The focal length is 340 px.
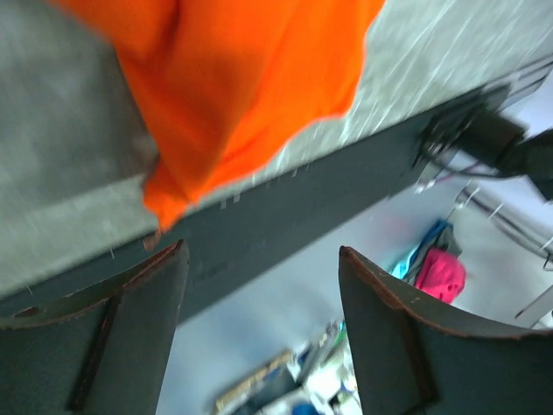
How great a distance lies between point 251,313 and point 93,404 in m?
0.314

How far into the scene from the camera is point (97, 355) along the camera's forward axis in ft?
0.246

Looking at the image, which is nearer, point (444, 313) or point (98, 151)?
point (444, 313)

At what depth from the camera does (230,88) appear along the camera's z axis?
0.135m

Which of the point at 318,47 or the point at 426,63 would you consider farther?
the point at 426,63

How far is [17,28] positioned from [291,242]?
25.8 centimetres

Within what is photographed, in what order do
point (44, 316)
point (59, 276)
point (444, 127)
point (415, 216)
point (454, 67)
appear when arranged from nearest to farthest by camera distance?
point (44, 316) → point (59, 276) → point (454, 67) → point (444, 127) → point (415, 216)

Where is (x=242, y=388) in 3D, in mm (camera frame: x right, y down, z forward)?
(-53, 285, 535)

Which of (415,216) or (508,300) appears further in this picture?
(508,300)

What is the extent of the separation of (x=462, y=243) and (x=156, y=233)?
3.010 ft

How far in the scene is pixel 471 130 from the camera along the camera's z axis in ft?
1.347

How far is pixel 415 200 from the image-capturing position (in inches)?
21.09

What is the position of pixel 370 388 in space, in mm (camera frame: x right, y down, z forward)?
(27, 52, 97)

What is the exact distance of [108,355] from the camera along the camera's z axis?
8.0 centimetres

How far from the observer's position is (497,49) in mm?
373

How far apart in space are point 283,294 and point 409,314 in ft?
1.138

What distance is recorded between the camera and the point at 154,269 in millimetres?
109

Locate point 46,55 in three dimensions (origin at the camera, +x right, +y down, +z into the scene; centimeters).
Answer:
(-7.8, -5.2, 11.6)

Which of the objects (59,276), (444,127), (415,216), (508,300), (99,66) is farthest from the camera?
(508,300)

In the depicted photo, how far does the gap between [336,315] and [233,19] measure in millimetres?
624

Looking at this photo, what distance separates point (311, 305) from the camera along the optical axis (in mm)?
522

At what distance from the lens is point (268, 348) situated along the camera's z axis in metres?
0.516

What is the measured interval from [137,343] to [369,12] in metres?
0.197
